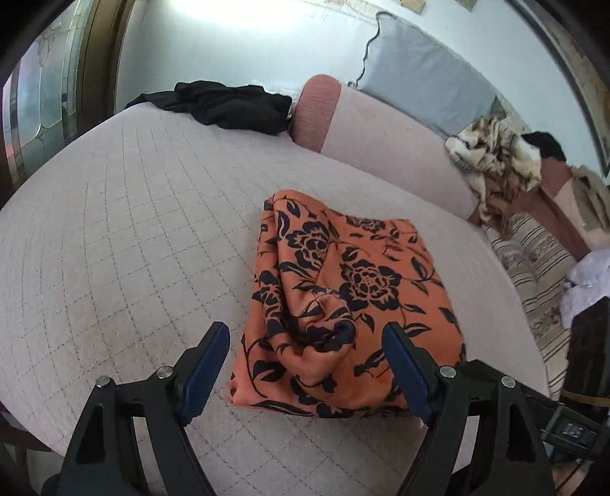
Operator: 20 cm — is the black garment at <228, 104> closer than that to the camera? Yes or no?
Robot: No.
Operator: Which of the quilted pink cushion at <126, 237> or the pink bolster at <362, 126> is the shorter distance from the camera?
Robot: quilted pink cushion
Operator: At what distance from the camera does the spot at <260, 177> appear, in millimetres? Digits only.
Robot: 389
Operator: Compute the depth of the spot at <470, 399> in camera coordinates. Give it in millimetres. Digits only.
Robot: 53
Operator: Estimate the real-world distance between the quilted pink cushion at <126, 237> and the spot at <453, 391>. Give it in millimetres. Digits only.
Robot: 309
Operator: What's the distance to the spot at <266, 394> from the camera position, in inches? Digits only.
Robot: 5.8
